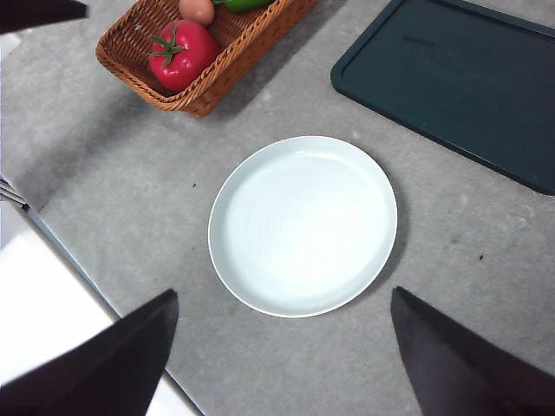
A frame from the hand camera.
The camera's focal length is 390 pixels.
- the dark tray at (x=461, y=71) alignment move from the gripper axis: 18 centimetres to the right, then 6 centimetres up
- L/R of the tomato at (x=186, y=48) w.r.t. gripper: Left
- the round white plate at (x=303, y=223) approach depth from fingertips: 25 centimetres
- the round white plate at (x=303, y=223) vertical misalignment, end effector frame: 8 centimetres down
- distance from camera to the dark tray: 40 centimetres
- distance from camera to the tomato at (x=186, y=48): 45 centimetres
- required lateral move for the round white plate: Right
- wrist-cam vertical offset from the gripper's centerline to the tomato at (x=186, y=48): 8 centimetres up
